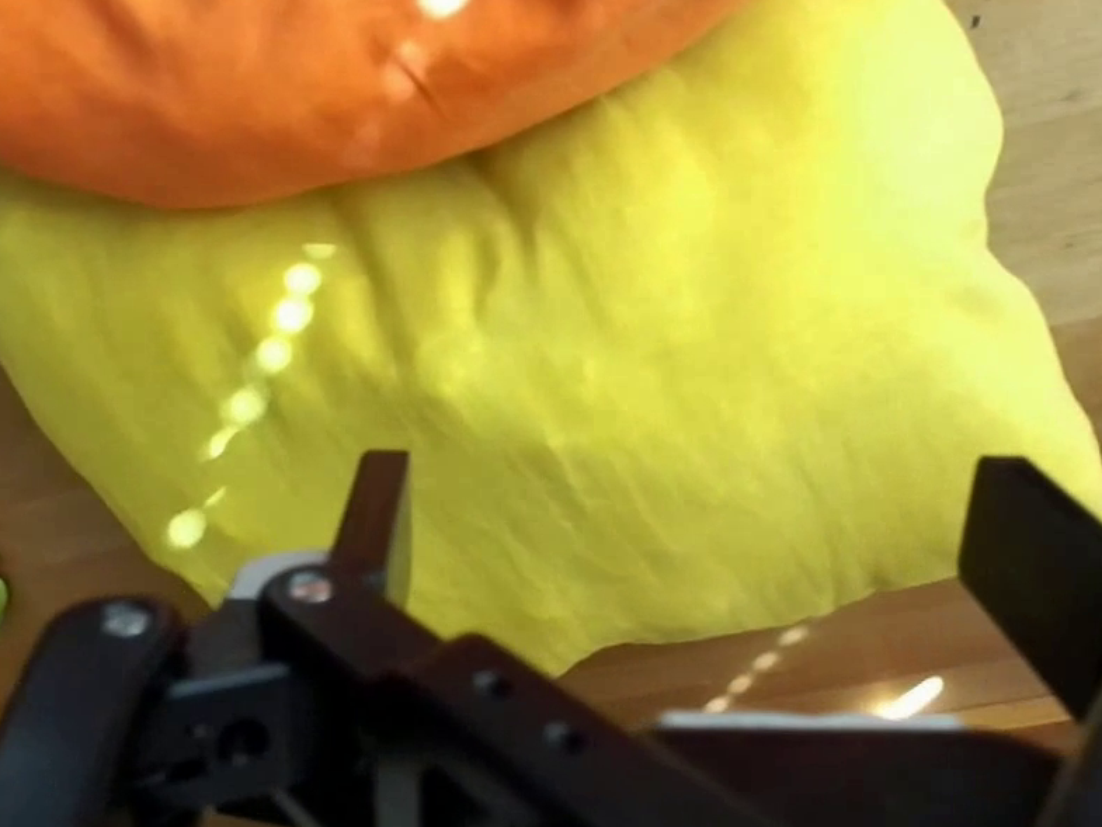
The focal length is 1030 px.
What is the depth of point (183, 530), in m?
0.465
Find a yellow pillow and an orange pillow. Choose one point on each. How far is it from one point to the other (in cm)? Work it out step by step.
Yellow pillow: pixel (671, 315), depth ≈ 32.8 cm
Orange pillow: pixel (191, 37), depth ≈ 29.7 cm
Gap across the image ≈ 16.4 cm
Depth gap = 32.8 - 29.7 = 3.1 cm
Straight-line distance = √(gap across the image² + depth gap²) = √(16.4² + 3.1²) = 16.7 cm
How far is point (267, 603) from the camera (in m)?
0.112
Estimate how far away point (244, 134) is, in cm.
31.1
